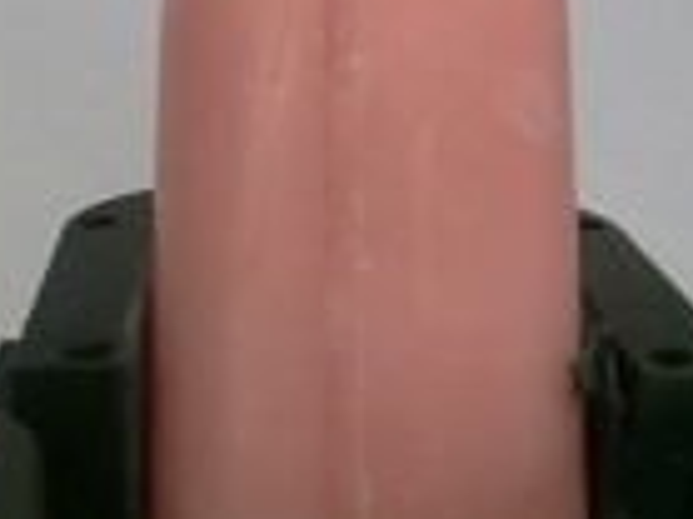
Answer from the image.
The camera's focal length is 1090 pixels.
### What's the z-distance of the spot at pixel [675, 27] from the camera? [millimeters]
About 258 mm.

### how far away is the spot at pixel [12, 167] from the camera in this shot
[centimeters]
Estimated at 21.2 cm.

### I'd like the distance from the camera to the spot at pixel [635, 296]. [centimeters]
About 9.2 cm from the camera.

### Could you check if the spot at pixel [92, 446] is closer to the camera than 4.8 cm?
No.

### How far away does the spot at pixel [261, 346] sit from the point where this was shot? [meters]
That's 0.076 m.

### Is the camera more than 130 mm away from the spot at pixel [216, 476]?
No.

